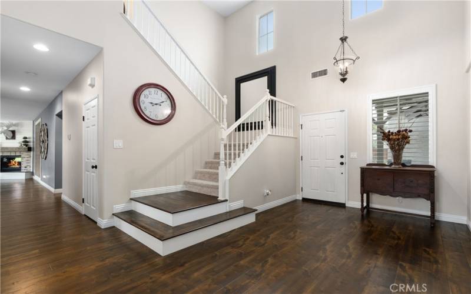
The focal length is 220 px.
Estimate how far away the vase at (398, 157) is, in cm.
388.3
